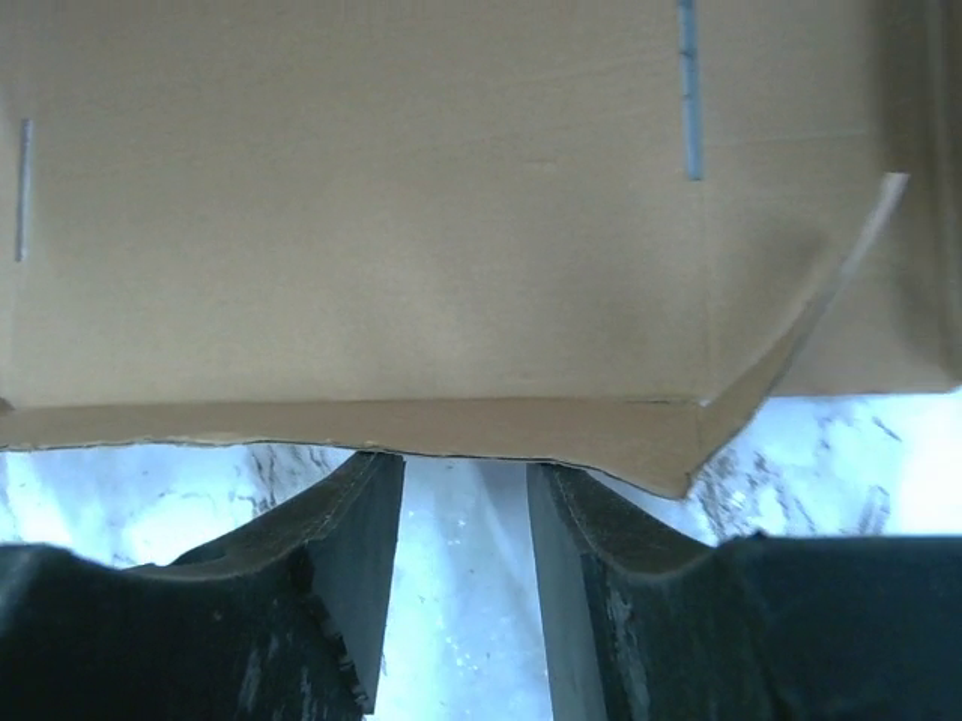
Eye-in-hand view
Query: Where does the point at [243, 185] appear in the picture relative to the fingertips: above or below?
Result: Above
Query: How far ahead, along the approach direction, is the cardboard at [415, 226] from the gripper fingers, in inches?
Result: 3in
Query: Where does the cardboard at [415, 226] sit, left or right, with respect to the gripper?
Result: Left
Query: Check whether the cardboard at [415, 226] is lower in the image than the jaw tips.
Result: No
